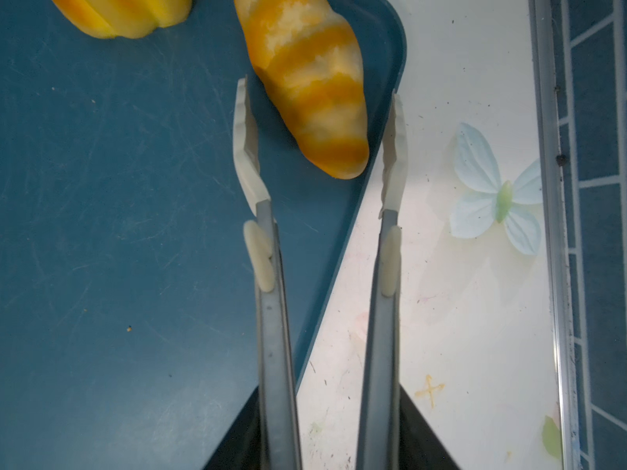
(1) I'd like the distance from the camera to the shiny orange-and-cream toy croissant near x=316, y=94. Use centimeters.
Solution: 15.4
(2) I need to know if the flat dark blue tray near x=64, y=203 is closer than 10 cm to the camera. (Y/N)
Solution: N
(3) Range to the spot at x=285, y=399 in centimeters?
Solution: 8.4
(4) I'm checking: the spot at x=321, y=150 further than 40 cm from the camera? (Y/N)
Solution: N
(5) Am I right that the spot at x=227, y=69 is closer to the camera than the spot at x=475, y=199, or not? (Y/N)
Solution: Y
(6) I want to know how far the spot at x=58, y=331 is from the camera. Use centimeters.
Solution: 17.2
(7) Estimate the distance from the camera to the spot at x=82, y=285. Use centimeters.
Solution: 17.3
